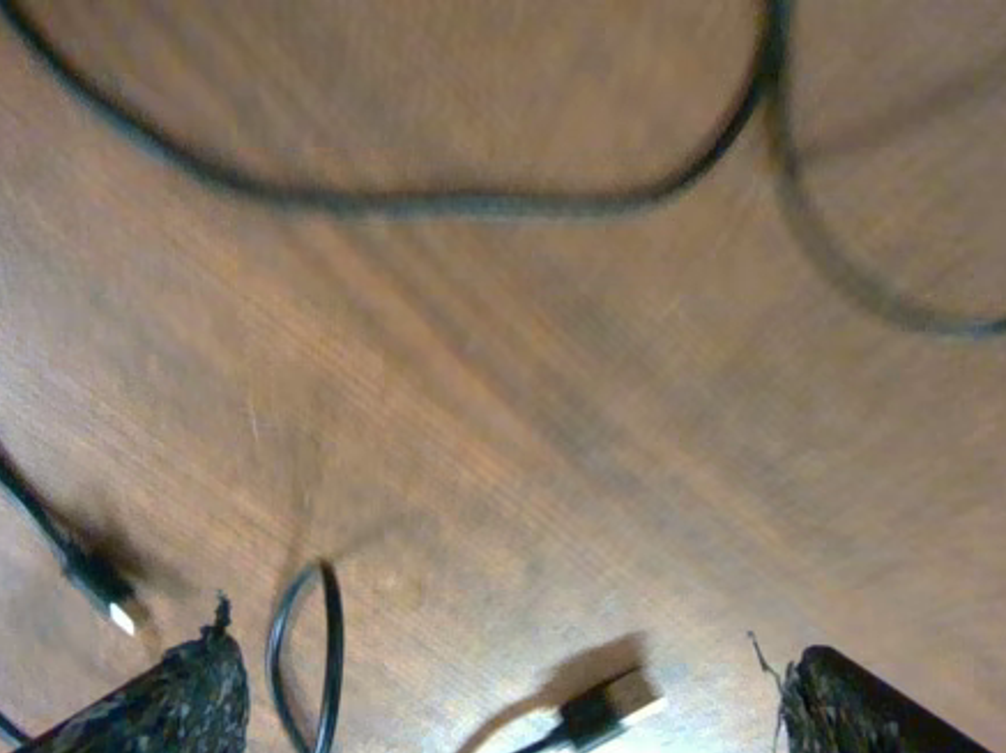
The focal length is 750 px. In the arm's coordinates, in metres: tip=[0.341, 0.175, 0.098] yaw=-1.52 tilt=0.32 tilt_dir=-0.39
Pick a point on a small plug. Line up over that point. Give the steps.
Small plug: pixel (620, 701)
Where the gripper would land: (474, 475)
Offset right in the image ≈ 0.043 m
Offset up in the image ≈ -0.069 m
Image right, in the arm's axes = (cos(yaw), sin(yaw)) = (cos(-1.52), sin(-1.52)) = (0.051, -0.999)
Image up, in the arm's axes = (-sin(yaw), cos(yaw)) = (0.999, 0.051)
Move = offset right × image right + offset up × image up = 0.043 × (0.051, -0.999) + (-0.069) × (0.999, 0.051) = (-0.067, -0.046) m
Target = tip + move = (0.341, 0.175) + (-0.067, -0.046) = (0.274, 0.129) m
Length of the move = √((-0.067)² + (-0.046)²) = 0.081 m
Lined up already (within 0.02 m)? 0.081 ≥ 0.02, so no
